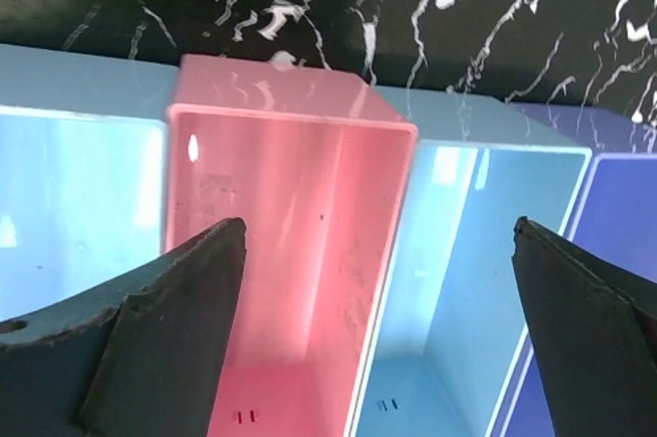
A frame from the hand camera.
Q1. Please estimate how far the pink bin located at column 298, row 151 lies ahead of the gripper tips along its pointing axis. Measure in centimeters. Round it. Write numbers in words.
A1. Seven centimetres

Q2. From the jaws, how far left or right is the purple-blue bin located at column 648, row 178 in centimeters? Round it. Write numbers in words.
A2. Right by thirteen centimetres

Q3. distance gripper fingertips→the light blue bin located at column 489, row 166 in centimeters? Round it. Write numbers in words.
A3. Twelve centimetres

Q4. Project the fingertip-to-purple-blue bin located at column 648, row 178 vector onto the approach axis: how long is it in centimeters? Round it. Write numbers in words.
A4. Seven centimetres

